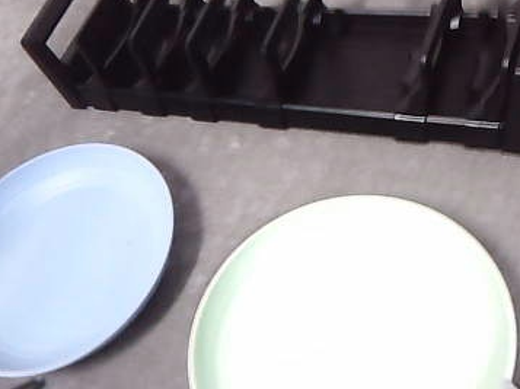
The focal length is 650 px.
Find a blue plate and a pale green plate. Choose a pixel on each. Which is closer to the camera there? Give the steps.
Blue plate: pixel (53, 261), depth ~ 52.1 cm
Pale green plate: pixel (351, 353), depth ~ 41.8 cm
Depths: 41.8 < 52.1
Closer to the camera: pale green plate
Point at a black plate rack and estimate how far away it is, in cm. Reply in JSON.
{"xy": [447, 75], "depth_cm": 49.2}
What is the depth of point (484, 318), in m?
0.40
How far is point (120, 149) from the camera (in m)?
0.53
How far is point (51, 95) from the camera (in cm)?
62.2
